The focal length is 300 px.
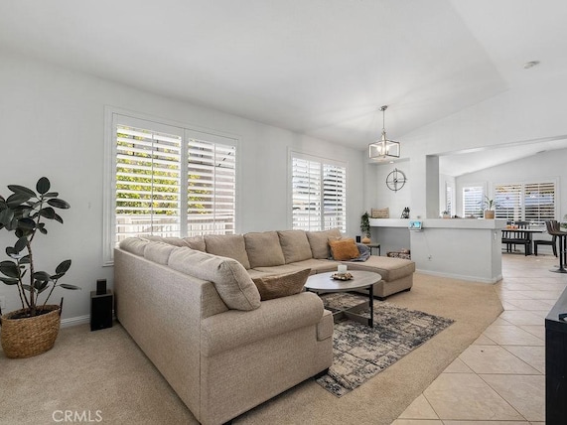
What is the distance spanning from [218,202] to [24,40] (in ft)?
8.36

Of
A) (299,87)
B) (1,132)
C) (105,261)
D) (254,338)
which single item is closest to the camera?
(254,338)

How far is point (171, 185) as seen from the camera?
3834 millimetres

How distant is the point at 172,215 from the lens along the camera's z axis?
3.89 m

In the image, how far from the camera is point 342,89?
167 inches

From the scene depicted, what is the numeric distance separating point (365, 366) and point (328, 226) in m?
3.91

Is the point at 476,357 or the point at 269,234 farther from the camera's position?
the point at 269,234

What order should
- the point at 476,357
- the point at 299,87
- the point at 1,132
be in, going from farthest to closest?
the point at 299,87 > the point at 1,132 > the point at 476,357

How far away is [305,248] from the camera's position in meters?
4.78

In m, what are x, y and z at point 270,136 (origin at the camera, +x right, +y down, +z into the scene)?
(-0.21, -1.30, 5.09)

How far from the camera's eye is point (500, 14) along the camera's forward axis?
307 cm

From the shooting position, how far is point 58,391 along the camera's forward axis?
6.72ft

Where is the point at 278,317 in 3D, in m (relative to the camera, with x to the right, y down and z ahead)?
(-0.03, 0.64, 1.80)

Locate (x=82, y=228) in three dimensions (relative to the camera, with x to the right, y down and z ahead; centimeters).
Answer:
(-217, 18, 330)

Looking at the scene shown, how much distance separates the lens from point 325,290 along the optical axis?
289 cm

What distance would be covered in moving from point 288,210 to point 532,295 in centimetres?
392

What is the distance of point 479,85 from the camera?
4.58 metres

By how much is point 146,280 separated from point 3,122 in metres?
2.16

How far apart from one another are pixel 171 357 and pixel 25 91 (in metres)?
3.00

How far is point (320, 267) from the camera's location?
409 cm

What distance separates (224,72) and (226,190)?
161cm

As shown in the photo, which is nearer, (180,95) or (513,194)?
(180,95)

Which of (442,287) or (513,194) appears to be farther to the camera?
(513,194)
